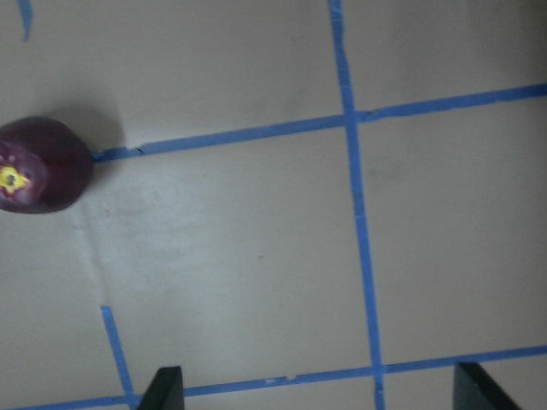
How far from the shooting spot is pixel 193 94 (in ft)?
1.20

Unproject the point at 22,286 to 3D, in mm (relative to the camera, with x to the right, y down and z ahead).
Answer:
(-231, 76, 414)

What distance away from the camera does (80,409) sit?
17.49 inches

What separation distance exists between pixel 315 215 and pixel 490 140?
0.517ft

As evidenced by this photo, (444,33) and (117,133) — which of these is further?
(117,133)

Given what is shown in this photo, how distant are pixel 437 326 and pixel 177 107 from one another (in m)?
0.30

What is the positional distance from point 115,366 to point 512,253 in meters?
0.39

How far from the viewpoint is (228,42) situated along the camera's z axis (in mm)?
356

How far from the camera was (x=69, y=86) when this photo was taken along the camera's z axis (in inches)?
14.54

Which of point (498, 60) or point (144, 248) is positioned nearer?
point (498, 60)

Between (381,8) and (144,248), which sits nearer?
(381,8)

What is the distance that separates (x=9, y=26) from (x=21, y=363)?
0.31 metres

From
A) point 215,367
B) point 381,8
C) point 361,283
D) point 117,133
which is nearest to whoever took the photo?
point 381,8

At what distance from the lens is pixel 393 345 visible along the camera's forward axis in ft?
1.37

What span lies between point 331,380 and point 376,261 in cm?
12.9

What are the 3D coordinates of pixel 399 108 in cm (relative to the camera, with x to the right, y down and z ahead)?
(10.3, -7.9, 36.4)

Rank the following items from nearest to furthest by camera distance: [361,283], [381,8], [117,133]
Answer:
[381,8], [117,133], [361,283]

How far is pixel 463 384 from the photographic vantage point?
0.14 m

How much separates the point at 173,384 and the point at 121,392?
352 millimetres

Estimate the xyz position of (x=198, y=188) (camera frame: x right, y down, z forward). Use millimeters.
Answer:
(-64, -14, 385)

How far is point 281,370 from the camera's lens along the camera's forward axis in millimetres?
426

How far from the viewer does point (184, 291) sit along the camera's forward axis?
40.9 centimetres

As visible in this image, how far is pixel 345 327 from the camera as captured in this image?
0.41 metres
